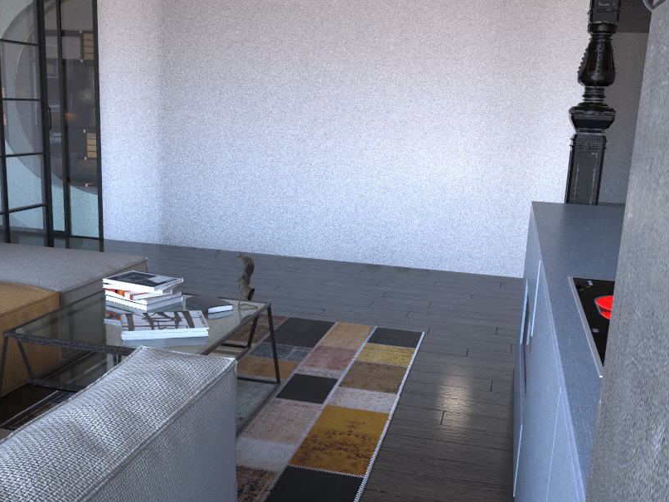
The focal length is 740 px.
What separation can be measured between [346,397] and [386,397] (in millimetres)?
178

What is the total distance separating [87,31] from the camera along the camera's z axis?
246 inches

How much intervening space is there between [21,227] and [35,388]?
7.68 feet

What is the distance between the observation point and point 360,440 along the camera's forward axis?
2785mm

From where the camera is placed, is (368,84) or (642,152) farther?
(368,84)

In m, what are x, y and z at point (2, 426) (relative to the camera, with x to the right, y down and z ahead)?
(-1.24, 0.65, 2.70)

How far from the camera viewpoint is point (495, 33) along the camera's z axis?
546 centimetres

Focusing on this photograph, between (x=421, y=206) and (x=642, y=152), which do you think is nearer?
(x=642, y=152)

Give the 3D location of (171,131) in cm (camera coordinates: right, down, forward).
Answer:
(-137, -100, 620)

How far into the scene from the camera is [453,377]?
11.5ft

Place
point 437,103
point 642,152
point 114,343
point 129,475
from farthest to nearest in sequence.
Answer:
1. point 437,103
2. point 114,343
3. point 129,475
4. point 642,152

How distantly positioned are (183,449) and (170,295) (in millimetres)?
1671

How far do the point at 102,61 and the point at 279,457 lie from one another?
4.65 metres

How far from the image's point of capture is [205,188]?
20.4 ft

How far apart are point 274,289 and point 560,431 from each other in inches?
157

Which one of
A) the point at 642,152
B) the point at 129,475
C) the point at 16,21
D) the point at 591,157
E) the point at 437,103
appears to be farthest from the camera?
the point at 437,103

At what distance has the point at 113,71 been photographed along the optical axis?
6.22 m

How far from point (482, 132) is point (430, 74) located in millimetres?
591

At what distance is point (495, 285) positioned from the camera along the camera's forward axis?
543 centimetres

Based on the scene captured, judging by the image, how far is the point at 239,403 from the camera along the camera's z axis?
10.1 feet

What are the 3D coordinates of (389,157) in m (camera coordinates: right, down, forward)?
(0.43, -0.73, 5.81)

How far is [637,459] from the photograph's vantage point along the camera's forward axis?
0.49m
